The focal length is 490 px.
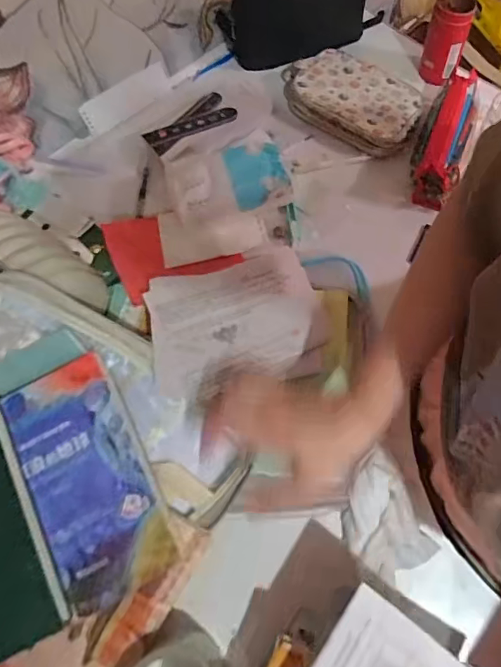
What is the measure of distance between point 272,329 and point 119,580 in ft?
0.88

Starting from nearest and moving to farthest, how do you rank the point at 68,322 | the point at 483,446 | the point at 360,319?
the point at 483,446 < the point at 68,322 < the point at 360,319

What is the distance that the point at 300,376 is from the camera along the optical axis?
0.61 m

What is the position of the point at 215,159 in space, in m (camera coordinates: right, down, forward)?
(-0.044, -0.237, 0.630)

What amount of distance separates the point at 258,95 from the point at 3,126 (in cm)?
35.6

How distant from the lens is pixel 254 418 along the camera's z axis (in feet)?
1.57

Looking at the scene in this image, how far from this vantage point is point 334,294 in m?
0.64

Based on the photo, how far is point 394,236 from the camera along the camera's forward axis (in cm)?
67.9

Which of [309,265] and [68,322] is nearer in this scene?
[68,322]

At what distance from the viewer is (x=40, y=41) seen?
0.61 meters

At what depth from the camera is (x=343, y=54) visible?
70.8 cm

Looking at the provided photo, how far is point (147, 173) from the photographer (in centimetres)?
74.4

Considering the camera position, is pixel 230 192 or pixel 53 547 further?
pixel 230 192

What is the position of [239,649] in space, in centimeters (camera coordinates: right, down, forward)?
(0.6, 28.4, 58.6)

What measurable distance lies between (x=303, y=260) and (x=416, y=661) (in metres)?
0.41

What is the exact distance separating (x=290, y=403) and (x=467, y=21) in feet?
1.97

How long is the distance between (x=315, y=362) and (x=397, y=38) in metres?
0.62

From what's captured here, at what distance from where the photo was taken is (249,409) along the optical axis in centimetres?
48.3

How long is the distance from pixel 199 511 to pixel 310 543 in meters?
0.14

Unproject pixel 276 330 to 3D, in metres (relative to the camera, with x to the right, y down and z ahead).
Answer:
(0.039, -0.014, 0.620)

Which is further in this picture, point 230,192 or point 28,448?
point 230,192

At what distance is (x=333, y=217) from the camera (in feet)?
2.25

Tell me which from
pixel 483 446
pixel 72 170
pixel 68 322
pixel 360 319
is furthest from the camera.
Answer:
pixel 72 170
